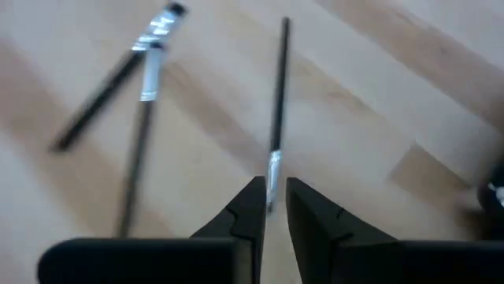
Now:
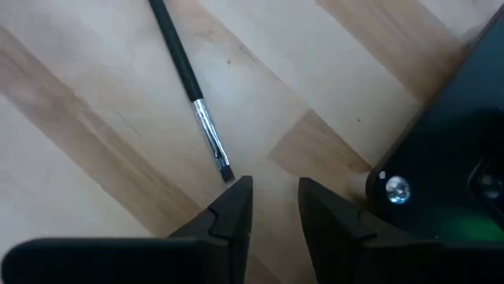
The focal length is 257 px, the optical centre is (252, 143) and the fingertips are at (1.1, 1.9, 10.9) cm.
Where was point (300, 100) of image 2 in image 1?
[407, 137]
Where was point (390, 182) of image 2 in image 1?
[500, 192]
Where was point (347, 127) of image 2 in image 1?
[447, 155]
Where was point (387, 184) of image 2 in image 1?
[499, 194]
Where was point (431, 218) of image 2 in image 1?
out of view
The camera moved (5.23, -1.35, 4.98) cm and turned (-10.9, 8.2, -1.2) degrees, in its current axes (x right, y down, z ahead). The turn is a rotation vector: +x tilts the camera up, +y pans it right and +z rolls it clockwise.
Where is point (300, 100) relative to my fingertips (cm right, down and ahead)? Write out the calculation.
Match in image 1: (407, 137)
Lens distortion: small
Corrected for the turn = (407, 137) rotated by (10.9, -8.2, 1.2) degrees = (364, 92)
Shift in x = 364 - 300 = 64 px
Pixels from centre = 364 - 252 = 112 px
Depth = (focal length × move right - pixels from centre × move ahead) / shift = (257 × 5.23 - 112 × 4.98) / 64 = (1344.11 - 557.76) / 64 = 786.35 / 64 = 12.3 cm
Right of the camera = (x - centre x) × depth / focal length = (300 - 252) × 12.3 / 257 = 2.3 cm
Down from the camera = (y - centre y) × depth / focal length = (100 - 143) × 12.3 / 257 = -2.1 cm
Offset = (right, down, depth) - fingertips = (2.3, -2.1, 12.3) - (1.1, 1.9, 10.9) = (1.2, -4.0, 1.4) cm
If I closed now, would that point be between the fingertips? no
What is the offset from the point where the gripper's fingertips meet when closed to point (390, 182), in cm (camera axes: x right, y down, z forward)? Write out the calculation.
Match in image 1: (500, 192)
Lens distortion: small
Corrected for the turn = (500, 192) rotated by (10.9, -8.2, 1.2) degrees = (433, 144)
Shift in x = 433 - 390 = 43 px
Pixels from centre = 433 - 252 = 181 px
Depth = (focal length × move right - pixels from centre × move ahead) / shift = (257 × 5.23 - 181 × 4.98) / 43 = (1344.11 - 901.38) / 43 = 442.73 / 43 = 10.3 cm
Right of the camera = (x - centre x) × depth / focal length = (390 - 252) × 10.3 / 257 = 5.5 cm
Down from the camera = (y - centre y) × depth / focal length = (182 - 143) × 10.3 / 257 = 1.6 cm
Offset = (right, down, depth) - fingertips = (5.5, 1.6, 10.3) - (1.1, 1.9, 10.9) = (4.4, -0.3, -0.6) cm
If I closed now, would that point be between the fingertips? maybe
